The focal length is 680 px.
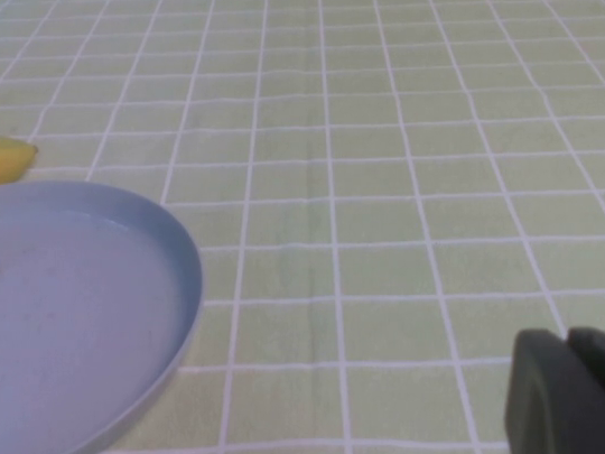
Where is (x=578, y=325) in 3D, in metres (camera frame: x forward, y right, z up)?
(0.304, 0.123, -0.044)

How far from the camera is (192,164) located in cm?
41.8

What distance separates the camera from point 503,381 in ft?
0.920

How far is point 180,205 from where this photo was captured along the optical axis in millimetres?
385

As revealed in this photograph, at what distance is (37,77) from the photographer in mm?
518

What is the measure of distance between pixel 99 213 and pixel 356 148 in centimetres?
16.0

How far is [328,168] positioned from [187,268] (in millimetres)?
120

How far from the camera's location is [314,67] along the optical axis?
51.6cm

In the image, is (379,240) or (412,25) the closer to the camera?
(379,240)

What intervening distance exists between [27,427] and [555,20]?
1.630ft

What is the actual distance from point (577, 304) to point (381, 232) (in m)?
0.102

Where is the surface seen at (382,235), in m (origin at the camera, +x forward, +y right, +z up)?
(0.357, 0.042, -0.005)

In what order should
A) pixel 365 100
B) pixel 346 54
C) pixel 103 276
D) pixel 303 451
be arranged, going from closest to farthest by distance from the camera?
pixel 303 451 → pixel 103 276 → pixel 365 100 → pixel 346 54

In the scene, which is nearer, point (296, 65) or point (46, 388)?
point (46, 388)

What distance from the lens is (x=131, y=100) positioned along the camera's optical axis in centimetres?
48.5

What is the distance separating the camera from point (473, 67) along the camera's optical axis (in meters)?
0.505

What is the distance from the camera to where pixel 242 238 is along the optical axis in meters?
0.360
